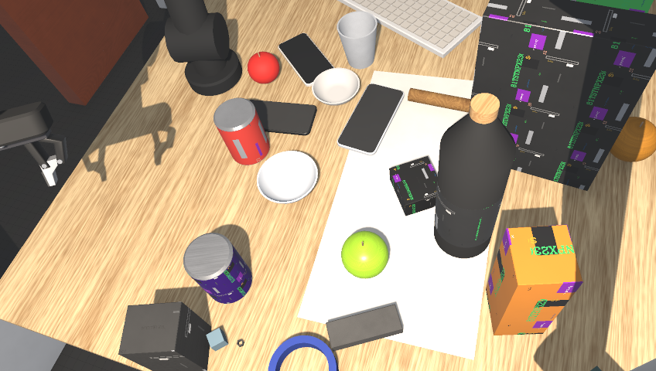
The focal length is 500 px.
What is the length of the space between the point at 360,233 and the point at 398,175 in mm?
132

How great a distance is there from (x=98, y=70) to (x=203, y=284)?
6.025 feet

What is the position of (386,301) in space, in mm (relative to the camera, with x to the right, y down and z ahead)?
(88, 175, 756)

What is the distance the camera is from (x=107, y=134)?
1.025 m

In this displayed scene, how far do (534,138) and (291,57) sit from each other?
1.729ft

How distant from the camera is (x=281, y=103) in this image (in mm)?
988

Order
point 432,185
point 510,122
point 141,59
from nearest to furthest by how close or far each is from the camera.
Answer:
1. point 510,122
2. point 432,185
3. point 141,59

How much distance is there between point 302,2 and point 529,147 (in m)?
0.641

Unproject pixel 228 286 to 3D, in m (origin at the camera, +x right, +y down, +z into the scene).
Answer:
(-0.146, 0.149, 0.739)

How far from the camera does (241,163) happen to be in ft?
3.030

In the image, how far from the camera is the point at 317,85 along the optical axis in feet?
3.237

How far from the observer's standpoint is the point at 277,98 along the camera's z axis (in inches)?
39.67

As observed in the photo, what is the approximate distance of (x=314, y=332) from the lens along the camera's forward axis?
747 mm

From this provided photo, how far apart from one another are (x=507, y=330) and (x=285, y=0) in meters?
0.864

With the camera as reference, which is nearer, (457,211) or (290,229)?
(457,211)

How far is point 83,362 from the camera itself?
1.580 meters

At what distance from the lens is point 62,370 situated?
1.576 metres

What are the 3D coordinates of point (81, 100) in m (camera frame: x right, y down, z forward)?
(-1.063, -0.369, 2.163)

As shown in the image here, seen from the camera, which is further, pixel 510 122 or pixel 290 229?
pixel 290 229

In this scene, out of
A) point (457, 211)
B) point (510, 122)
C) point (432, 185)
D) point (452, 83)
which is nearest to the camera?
point (457, 211)

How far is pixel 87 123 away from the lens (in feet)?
7.012

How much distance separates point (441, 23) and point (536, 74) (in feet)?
1.369
